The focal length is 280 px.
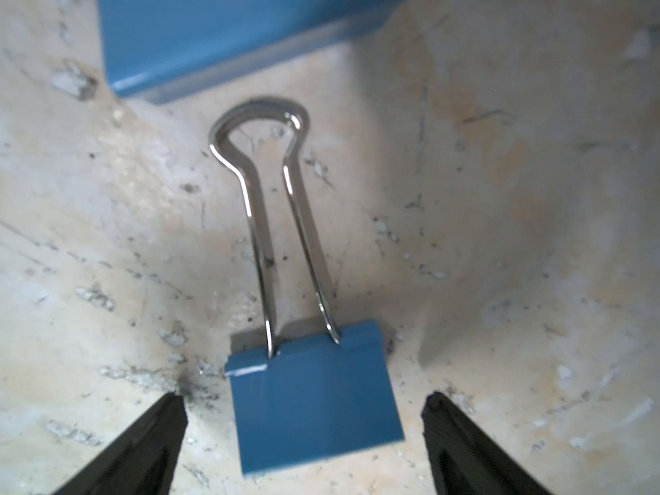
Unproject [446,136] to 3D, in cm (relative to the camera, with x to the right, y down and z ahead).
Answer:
(3.0, -2.7, 7.5)

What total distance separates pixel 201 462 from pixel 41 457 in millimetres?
59

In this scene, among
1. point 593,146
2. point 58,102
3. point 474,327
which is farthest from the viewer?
point 474,327

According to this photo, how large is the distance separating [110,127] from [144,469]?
0.08 metres

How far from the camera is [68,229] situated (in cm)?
6.6

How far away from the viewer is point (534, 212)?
0.296 feet

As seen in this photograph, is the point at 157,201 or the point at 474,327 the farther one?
the point at 474,327

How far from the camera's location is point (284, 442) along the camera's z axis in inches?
3.21

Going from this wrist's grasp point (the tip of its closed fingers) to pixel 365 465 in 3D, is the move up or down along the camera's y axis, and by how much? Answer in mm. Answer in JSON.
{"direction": "down", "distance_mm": 46}

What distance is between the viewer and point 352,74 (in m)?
0.07

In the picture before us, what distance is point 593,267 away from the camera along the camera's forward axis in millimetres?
105

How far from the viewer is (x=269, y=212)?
0.07 meters

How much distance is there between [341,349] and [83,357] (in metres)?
0.08

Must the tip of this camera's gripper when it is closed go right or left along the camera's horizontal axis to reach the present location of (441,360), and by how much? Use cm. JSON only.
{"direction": "right", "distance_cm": 5.0}

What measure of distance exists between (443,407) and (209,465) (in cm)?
9.8

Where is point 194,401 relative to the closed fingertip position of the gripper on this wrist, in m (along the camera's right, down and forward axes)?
(-0.042, 0.002, 0.003)

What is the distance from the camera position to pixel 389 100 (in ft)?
0.23

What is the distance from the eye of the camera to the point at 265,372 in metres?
0.08

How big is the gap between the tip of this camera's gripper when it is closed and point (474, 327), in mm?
66

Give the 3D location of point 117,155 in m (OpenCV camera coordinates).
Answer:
(-0.051, -0.021, 0.062)

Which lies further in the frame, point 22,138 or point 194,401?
point 194,401

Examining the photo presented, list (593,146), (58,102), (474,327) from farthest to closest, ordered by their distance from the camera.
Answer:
1. (474,327)
2. (593,146)
3. (58,102)

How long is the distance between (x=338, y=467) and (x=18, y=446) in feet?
0.42

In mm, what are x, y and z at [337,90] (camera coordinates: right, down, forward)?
(1, -35, 66)

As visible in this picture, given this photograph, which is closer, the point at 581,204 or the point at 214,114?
the point at 214,114

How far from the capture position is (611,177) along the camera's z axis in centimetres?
9.0

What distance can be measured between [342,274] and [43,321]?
90mm
